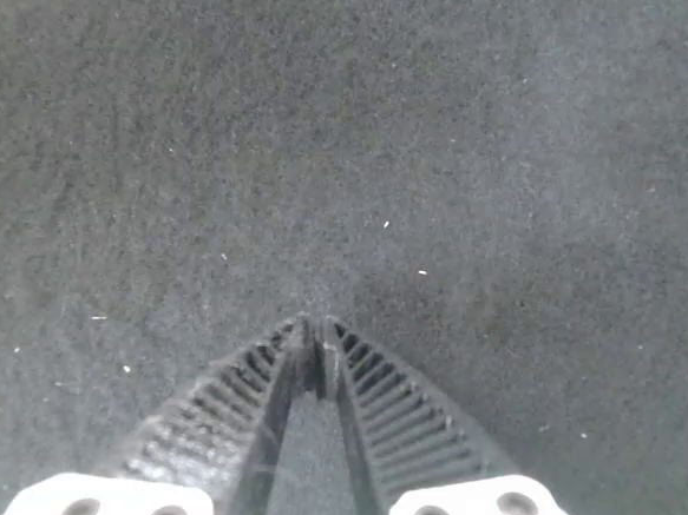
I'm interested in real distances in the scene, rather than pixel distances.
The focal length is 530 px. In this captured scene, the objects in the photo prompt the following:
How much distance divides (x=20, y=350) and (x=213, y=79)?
9.3 centimetres

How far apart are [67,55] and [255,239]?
0.252ft

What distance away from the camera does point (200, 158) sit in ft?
0.47

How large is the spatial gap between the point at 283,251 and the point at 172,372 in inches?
1.72

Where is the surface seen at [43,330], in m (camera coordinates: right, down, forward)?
(-0.084, 0.020, 0.151)

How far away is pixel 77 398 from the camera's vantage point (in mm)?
148

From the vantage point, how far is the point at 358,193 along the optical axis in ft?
0.47

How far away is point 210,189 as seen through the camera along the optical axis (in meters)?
0.14

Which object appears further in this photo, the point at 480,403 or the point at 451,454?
the point at 480,403

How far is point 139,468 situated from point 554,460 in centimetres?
10.4

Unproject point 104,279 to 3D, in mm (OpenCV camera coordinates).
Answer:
(-66, 6, 149)

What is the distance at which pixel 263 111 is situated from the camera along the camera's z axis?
14.2 cm

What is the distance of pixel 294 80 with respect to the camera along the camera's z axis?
142 millimetres

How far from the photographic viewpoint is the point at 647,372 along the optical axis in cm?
14.0

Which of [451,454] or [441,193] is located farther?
[441,193]

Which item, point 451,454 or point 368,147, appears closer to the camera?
point 451,454

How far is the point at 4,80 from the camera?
156mm

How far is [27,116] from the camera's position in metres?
0.15

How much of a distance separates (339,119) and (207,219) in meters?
0.04

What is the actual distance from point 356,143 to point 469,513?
0.10 meters

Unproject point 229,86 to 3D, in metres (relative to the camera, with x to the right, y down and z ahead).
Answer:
(-0.031, -0.046, 0.144)
